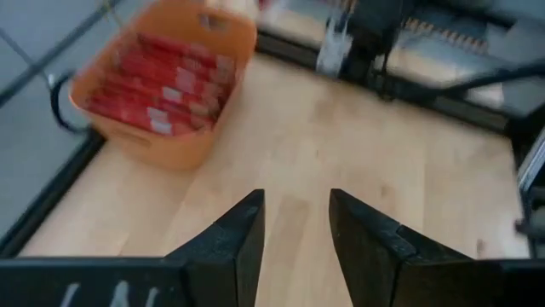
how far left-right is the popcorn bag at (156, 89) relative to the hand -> left by 17.7cm
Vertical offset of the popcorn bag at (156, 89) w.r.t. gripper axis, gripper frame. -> up by 1.3cm
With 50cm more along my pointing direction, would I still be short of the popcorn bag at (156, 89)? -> no
